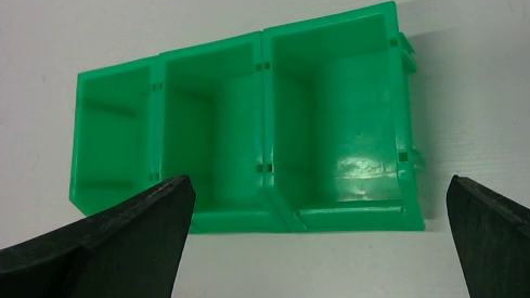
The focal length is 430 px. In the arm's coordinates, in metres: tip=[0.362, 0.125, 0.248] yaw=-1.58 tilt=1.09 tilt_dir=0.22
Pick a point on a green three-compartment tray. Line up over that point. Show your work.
Green three-compartment tray: at (332, 216)
Where the gripper would land: (435, 197)
Offset right in the image: about -0.080 m
Offset up in the image: about -0.016 m
Image right, in the arm's axes = (cos(yaw), sin(yaw)) = (cos(-1.58), sin(-1.58)) = (-0.009, -1.000)
Image up, in the arm's axes = (-sin(yaw), cos(yaw)) = (1.000, -0.009)
Move = offset right * image right + offset up * image up = -0.080 * (-0.009, -1.000) + (-0.016) * (1.000, -0.009) = (-0.015, 0.080) m
New position = tip + move = (0.362, 0.125) + (-0.015, 0.080) = (0.347, 0.205) m
Distance to move = sqrt((-0.015)^2 + 0.080^2) = 0.081 m
Lined up before the move (within 0.02 m)? 0.081 >= 0.02, so no
